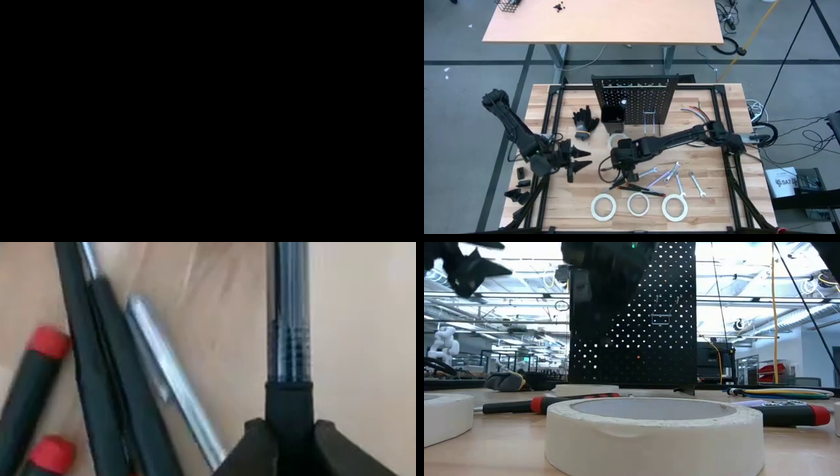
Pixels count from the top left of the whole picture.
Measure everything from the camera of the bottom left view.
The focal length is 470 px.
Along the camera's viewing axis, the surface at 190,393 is 18.9 centimetres out.
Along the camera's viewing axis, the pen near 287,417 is 9.9 centimetres out.
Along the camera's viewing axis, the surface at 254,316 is 19.3 centimetres out.
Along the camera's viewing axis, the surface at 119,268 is 19.7 centimetres out.
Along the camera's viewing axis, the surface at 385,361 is 18.9 centimetres out.
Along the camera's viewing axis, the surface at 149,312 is 19.1 centimetres out.
